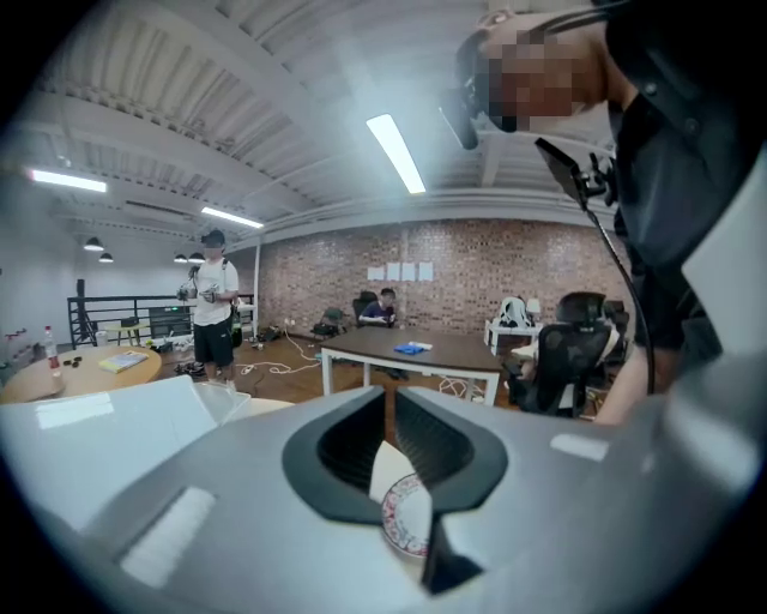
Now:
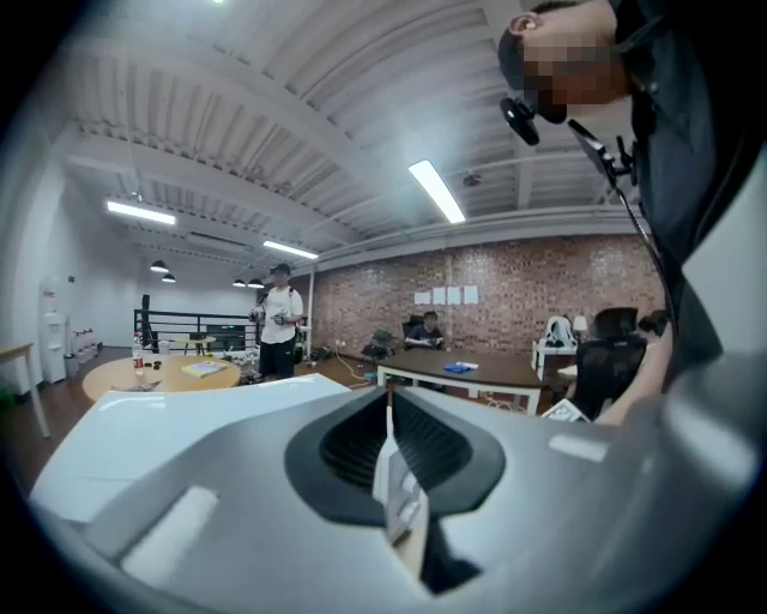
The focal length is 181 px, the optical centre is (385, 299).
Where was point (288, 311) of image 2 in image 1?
[220, 286]
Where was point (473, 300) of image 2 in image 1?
[428, 277]
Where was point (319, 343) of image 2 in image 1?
[266, 323]
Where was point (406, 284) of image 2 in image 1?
[360, 258]
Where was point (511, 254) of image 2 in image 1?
[469, 233]
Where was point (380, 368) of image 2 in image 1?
[325, 351]
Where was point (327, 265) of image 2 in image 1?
[275, 236]
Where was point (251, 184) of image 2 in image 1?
[190, 140]
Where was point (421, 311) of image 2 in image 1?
[374, 287]
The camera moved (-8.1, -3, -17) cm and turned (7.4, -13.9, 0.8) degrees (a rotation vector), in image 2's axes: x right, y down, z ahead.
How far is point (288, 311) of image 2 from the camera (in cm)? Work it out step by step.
In image 1: (220, 286)
Lens distortion: too large to triangulate
Estimated depth ≈ 174.7 cm
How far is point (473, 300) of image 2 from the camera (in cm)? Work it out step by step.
In image 1: (428, 277)
Lens distortion: small
With the camera's turn undone = (428, 277) rotated by (-7.4, 13.9, -0.8) degrees = (478, 299)
Shift in x = 478 - 473 = 5 px, too small to triangulate
Estimated depth ≈ 274.8 cm
